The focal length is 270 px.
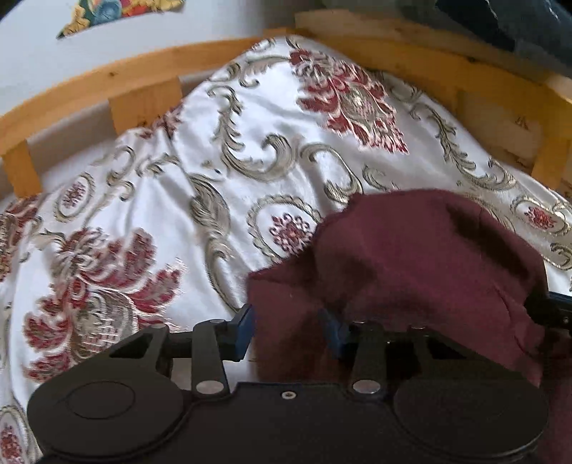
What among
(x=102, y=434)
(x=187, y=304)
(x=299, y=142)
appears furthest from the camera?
(x=299, y=142)

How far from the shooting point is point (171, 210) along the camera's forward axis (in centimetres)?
21.3

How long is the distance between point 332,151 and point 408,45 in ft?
0.877

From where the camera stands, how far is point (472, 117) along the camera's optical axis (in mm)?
301

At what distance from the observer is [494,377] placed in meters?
0.049

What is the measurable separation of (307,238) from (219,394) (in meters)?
0.183

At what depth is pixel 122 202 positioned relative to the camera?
229 millimetres

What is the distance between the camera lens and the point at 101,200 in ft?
0.793

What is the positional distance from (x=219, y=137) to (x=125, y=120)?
0.188 metres

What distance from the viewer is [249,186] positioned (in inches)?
9.64

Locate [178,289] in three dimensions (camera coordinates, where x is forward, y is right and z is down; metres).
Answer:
(0.186, -0.084, 0.033)

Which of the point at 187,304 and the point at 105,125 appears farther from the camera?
the point at 105,125

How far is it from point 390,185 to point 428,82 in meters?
0.230

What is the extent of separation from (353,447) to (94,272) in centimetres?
21.7

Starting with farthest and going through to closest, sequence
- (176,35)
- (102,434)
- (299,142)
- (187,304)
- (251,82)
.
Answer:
(176,35), (251,82), (299,142), (187,304), (102,434)

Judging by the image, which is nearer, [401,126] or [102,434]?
[102,434]

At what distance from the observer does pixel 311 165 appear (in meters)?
0.246

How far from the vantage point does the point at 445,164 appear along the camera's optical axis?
0.287m

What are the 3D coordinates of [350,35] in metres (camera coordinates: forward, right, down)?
(0.369, 0.114, -0.388)

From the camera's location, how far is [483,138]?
305 mm

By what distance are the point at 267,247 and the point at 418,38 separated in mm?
408

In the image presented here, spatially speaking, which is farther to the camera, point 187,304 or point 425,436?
point 187,304

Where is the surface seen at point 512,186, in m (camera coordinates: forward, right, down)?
(0.238, 0.277, -0.074)
